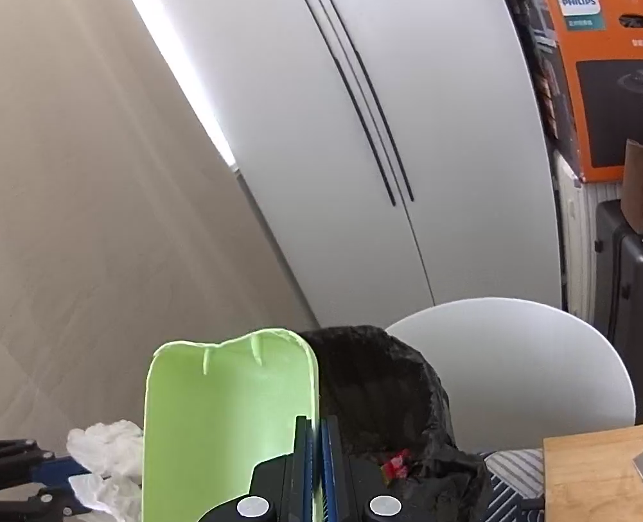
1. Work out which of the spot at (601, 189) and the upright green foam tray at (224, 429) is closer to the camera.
upright green foam tray at (224, 429)
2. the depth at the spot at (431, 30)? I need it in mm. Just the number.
952
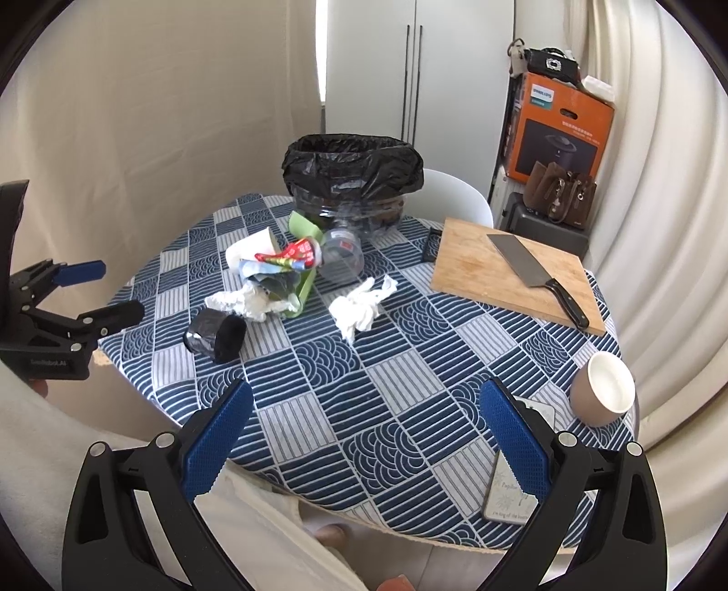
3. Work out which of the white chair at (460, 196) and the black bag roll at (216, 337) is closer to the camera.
black bag roll
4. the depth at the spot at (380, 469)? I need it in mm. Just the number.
260
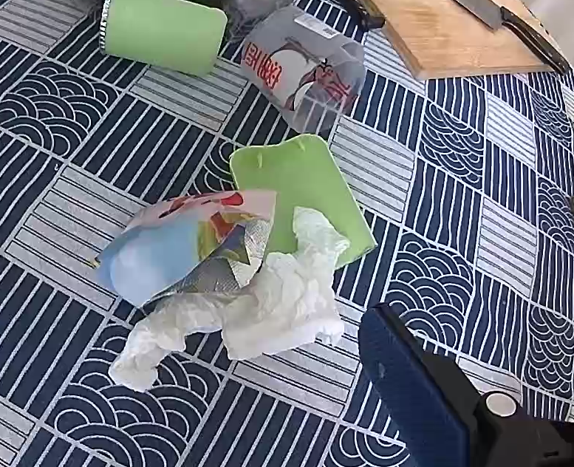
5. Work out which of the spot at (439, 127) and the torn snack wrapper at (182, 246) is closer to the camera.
torn snack wrapper at (182, 246)
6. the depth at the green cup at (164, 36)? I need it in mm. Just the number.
275
